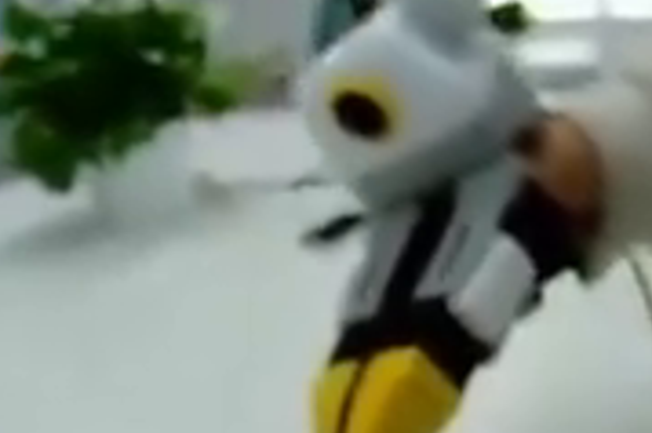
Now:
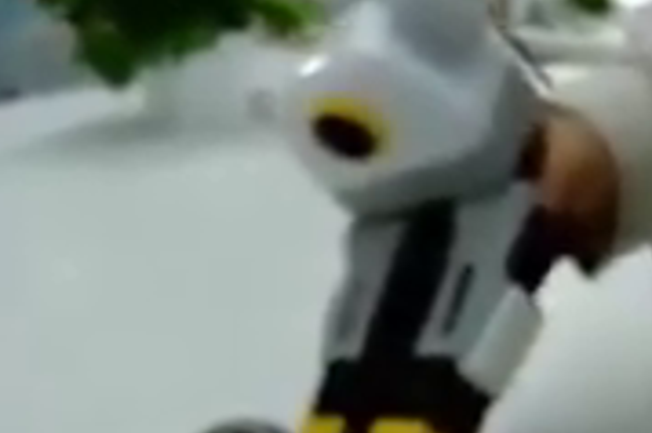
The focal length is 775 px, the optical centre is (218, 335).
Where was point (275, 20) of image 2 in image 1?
[210, 103]
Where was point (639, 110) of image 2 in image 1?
moved
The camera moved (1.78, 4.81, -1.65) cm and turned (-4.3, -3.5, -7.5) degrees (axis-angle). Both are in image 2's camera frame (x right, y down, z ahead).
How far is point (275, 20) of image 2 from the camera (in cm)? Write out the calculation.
Same point in image 1: (210, 103)
Lens distortion: too large to triangulate
Depth by eye ≈ 91.0 cm
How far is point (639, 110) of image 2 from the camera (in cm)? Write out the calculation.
Same point in image 1: it moved, so can't triangulate
Depth by eye ≈ 25.9 cm
